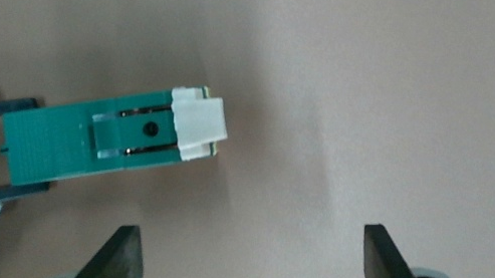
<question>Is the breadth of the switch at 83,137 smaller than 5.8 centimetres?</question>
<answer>Yes</answer>
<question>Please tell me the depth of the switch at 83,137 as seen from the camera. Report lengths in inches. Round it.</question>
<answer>9 inches</answer>
